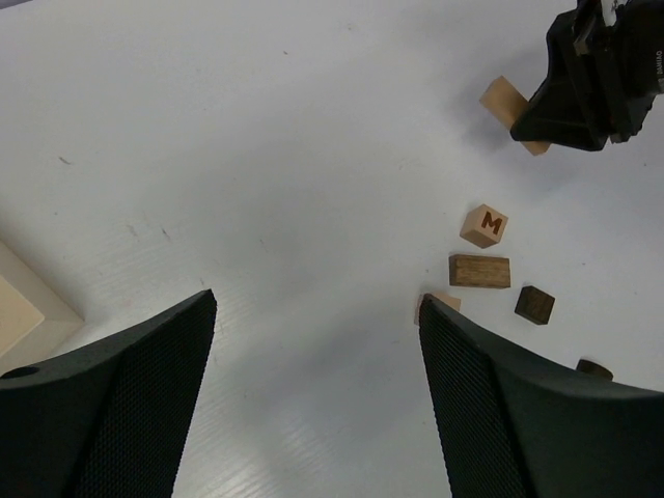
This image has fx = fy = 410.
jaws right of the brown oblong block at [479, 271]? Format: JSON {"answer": false}
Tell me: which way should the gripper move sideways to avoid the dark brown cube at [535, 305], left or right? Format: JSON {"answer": "left"}
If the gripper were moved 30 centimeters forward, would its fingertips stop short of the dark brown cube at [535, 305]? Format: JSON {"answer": false}
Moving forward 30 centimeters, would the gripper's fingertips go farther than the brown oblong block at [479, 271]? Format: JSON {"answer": true}
